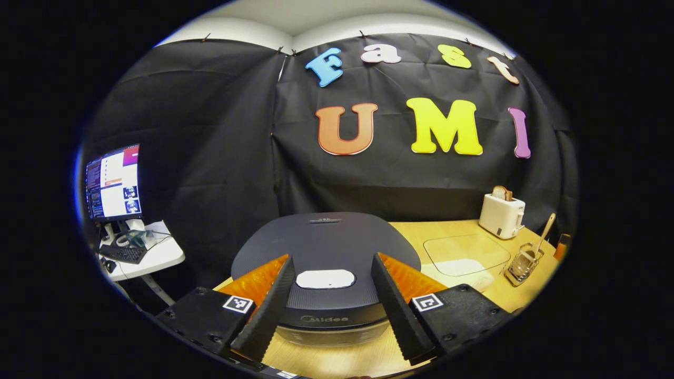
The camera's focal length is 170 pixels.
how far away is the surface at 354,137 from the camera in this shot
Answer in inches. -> 27.1
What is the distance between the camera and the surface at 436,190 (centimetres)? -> 59.5
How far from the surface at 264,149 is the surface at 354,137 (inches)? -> 19.0
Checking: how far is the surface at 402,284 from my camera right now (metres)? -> 0.088
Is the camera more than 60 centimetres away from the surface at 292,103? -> Yes.
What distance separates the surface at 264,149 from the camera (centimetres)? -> 82.0
